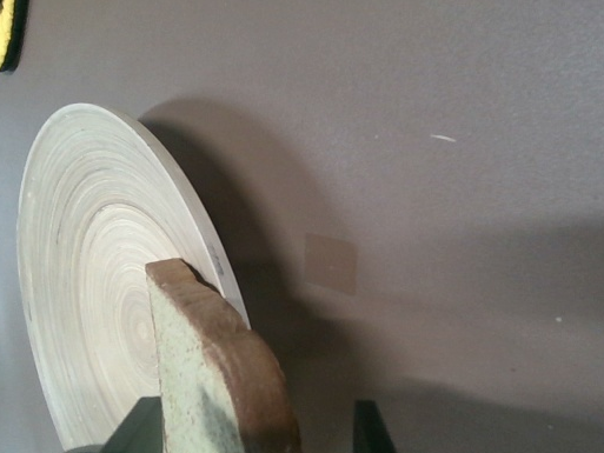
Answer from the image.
The camera is separated from the bread at (x=231, y=425) by 14 centimetres.
